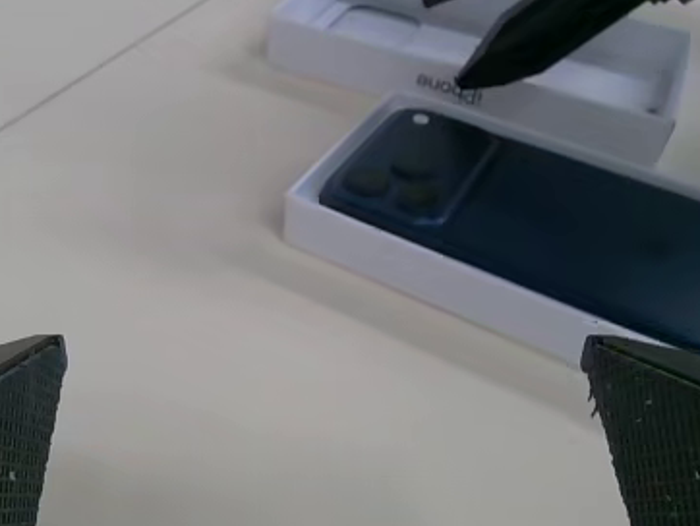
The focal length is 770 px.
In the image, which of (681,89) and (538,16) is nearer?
(538,16)

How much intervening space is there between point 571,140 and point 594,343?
246 millimetres

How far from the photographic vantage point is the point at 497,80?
11.97 inches

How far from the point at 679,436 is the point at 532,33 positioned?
8.96 inches

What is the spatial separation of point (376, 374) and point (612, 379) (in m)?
0.128

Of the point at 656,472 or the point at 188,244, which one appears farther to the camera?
the point at 188,244

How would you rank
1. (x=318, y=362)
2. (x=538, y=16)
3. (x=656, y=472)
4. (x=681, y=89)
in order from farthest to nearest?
1. (x=681, y=89)
2. (x=538, y=16)
3. (x=318, y=362)
4. (x=656, y=472)

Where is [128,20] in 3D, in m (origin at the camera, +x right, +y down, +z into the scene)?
(-0.109, -0.120, 0.371)

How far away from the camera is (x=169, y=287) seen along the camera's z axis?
9.32 inches

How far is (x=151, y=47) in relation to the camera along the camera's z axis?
1.159ft

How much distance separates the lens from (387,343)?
233 millimetres

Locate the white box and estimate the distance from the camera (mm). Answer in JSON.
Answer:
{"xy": [412, 242], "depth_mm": 247}

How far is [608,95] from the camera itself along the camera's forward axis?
36.3cm

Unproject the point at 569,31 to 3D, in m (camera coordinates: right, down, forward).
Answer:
(0.077, -0.082, 0.284)

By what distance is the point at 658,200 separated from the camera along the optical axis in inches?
10.73

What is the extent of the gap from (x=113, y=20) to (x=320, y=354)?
232mm

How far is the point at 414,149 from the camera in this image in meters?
0.278

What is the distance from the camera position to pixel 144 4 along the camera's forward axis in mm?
385
